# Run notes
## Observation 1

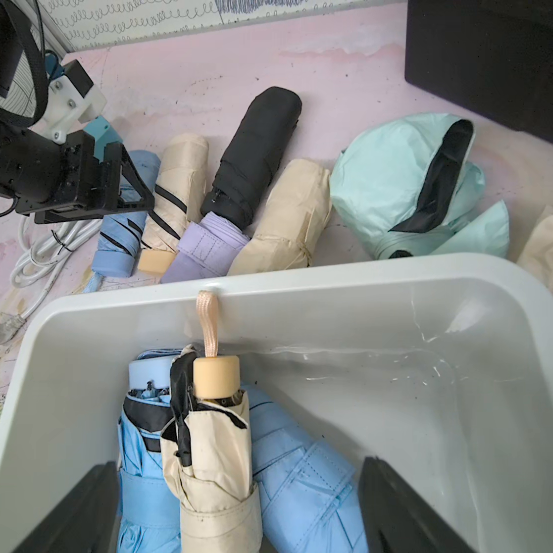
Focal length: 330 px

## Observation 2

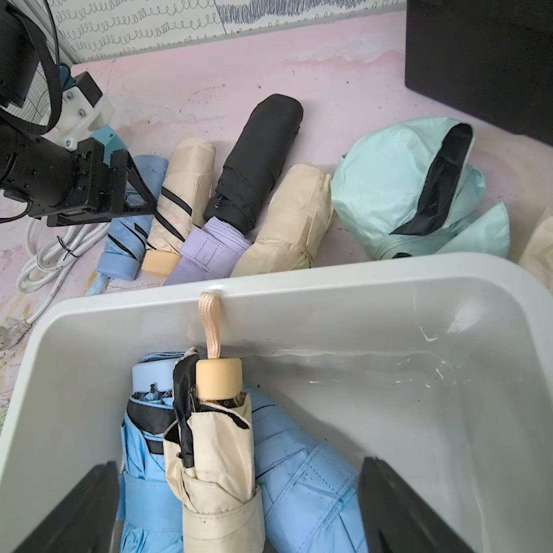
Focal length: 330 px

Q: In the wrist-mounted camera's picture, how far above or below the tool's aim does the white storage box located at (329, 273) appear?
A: Should be 1.9 centimetres up.
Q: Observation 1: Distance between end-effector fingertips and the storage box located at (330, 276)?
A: About 10.3 centimetres.
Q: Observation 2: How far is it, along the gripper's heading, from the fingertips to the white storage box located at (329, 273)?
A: 9.3 centimetres in the pointing direction.
